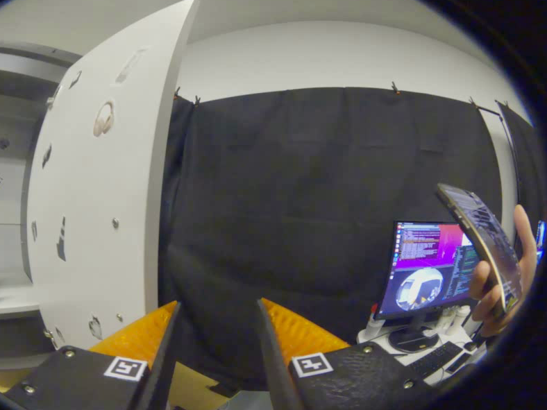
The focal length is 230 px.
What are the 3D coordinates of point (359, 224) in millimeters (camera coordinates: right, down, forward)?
(333, 79, 822)

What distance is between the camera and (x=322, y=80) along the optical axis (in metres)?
1.160

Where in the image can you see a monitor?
(427, 269)

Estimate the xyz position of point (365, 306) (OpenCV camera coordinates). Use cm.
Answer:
(38.7, 44.0, 76.2)

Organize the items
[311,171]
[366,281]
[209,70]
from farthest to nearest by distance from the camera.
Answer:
[209,70], [311,171], [366,281]

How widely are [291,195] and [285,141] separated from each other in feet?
0.923

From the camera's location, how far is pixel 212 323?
93.4 centimetres

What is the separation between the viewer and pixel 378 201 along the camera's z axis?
0.818m

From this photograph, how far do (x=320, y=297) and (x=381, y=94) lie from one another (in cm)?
106.7

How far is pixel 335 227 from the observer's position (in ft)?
2.767

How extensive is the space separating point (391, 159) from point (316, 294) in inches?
26.73

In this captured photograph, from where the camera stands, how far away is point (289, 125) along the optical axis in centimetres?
97.4

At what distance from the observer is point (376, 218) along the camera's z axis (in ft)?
2.653

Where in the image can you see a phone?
(486, 241)

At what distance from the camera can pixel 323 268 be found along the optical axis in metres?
0.829

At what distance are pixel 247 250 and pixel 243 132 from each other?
2.059 ft

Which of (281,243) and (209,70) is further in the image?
(209,70)

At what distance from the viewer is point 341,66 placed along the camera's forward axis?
1.131m

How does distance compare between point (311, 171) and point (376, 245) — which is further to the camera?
point (311, 171)
